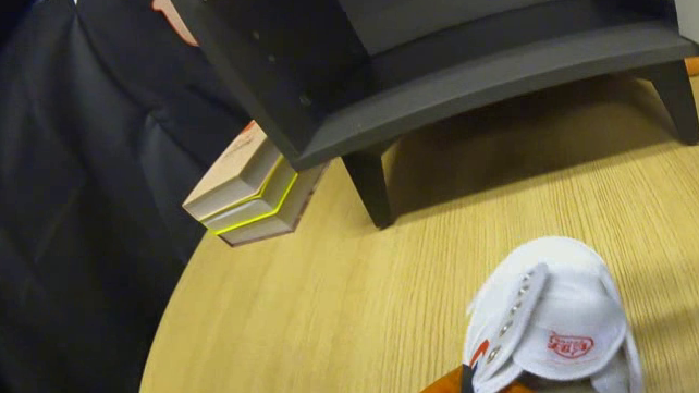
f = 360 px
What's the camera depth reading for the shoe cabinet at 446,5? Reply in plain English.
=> 41.5 cm.
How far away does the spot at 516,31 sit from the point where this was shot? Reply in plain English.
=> It's about 29.0 cm away.
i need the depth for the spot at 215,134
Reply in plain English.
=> Its depth is about 86.2 cm.
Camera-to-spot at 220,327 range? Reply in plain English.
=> Approximately 41.2 cm.
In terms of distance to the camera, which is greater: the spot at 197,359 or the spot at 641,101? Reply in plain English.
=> The spot at 197,359 is further.
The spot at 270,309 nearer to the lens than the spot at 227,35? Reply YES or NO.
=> NO
